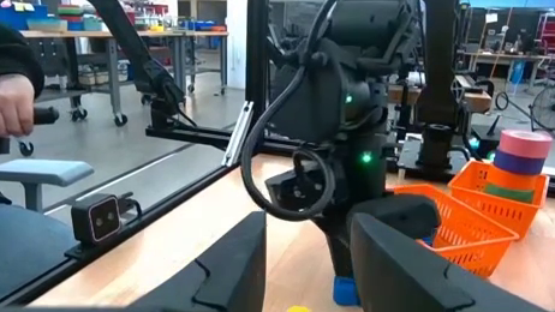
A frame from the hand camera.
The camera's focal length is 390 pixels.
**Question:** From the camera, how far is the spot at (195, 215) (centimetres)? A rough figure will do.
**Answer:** That's 54 cm.

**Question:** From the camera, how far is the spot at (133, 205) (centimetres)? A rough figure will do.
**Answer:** That's 51 cm.

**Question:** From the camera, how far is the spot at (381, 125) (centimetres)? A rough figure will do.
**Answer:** That's 33 cm.

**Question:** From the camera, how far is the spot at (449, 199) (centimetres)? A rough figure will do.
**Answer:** That's 50 cm.

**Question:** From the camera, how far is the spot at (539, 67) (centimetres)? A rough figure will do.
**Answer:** That's 393 cm.

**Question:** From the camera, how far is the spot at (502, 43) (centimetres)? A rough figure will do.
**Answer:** That's 410 cm.

